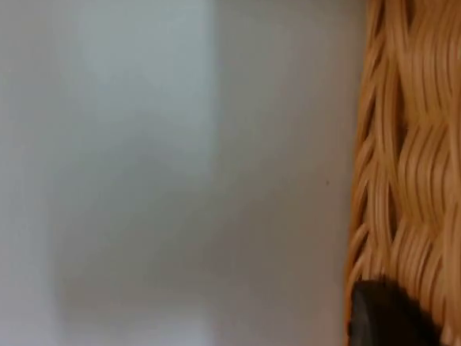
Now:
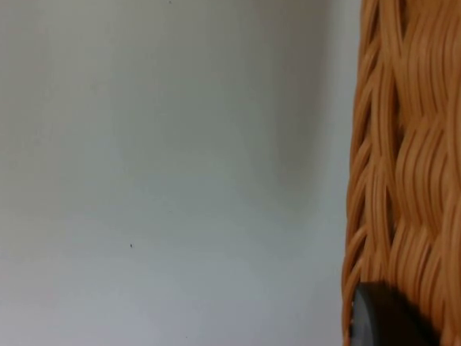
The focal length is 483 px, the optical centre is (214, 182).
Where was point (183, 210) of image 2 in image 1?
out of view
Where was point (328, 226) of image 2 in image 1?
out of view
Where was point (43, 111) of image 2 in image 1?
out of view
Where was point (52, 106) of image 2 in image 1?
out of view
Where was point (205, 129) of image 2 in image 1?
out of view
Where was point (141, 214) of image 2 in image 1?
out of view
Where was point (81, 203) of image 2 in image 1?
out of view
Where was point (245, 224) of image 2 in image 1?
out of view
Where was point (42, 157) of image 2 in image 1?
out of view
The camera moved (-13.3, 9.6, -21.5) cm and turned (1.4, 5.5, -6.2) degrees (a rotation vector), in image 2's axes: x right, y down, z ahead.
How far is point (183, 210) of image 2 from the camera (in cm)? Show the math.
Match in image 1: out of view, so can't triangulate
Depth by eye ≈ 28.6 cm
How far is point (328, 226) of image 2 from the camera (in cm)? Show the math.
Match in image 1: out of view, so can't triangulate
Depth by eye ≈ 34.0 cm
